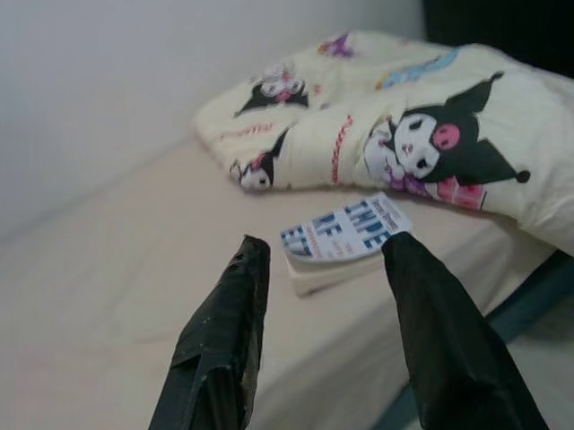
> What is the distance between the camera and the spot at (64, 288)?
80.0 centimeters.
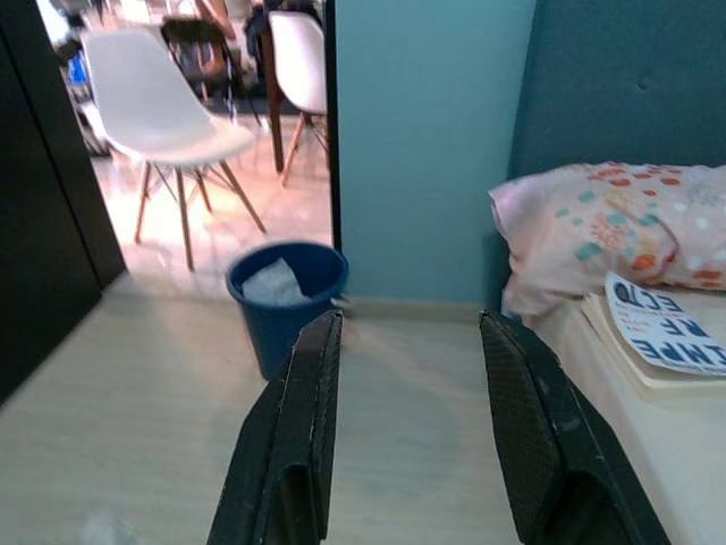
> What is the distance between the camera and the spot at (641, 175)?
81.7 centimeters.
